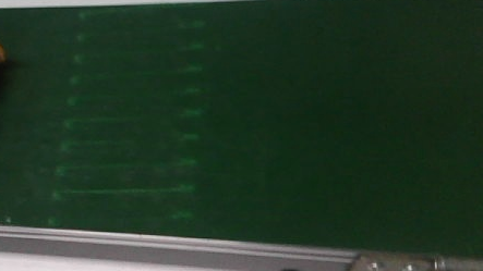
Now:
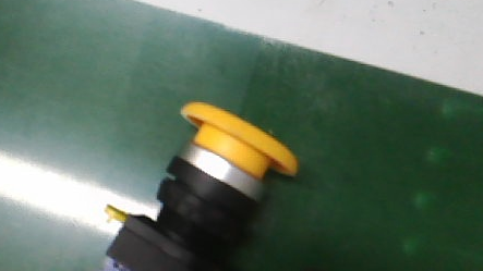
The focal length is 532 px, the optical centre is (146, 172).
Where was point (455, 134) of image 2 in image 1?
[208, 25]
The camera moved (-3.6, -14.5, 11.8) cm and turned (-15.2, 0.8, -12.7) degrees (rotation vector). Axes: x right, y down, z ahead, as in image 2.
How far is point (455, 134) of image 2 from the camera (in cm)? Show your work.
In image 1: (208, 25)
Lens distortion: small
With the camera's turn undone = (208, 25) rotated by (15.2, -0.8, 12.7) degrees = (258, -122)
Parallax in y = -122 - 134 = -256 px
Pixels from centre = -122 - 172 = -294 px
Depth = (focal length × move down - pixels from centre × move ahead) / parallax = (532 × (-14.5) - (-294) × 11.8) / (-256) = (-7714 - (-3469.2)) / (-256) = -4244.8 / (-256) = 16.6 cm
